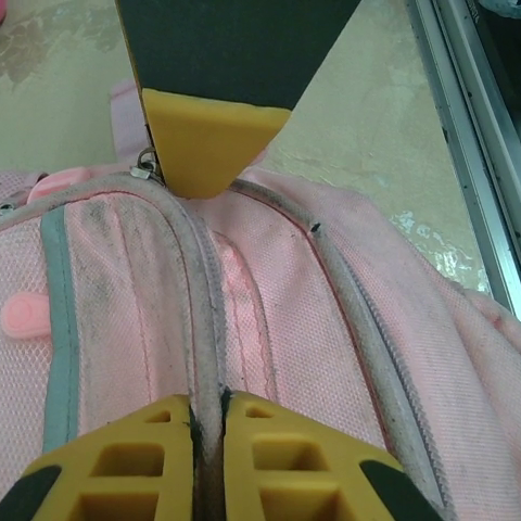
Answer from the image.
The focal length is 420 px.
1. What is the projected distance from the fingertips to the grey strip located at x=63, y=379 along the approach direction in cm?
around 1.7 centimeters
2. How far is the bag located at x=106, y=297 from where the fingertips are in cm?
around 4.1 centimeters
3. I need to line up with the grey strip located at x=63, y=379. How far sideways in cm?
3.8 centimeters to the left
